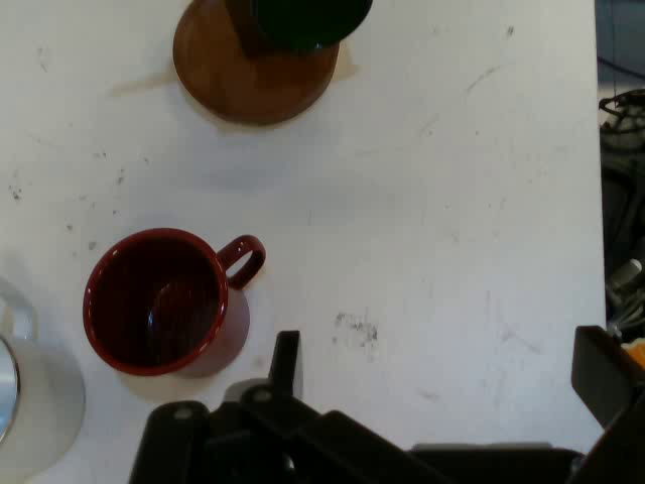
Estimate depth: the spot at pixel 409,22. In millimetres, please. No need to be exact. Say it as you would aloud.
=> Five hundred forty-seven millimetres.
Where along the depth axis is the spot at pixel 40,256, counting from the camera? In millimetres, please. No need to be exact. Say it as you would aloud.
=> Five hundred thirty millimetres.
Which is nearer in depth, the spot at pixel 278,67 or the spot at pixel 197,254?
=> The spot at pixel 197,254.
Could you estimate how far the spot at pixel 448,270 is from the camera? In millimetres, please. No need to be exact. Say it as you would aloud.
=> Four hundred seventy-eight millimetres.
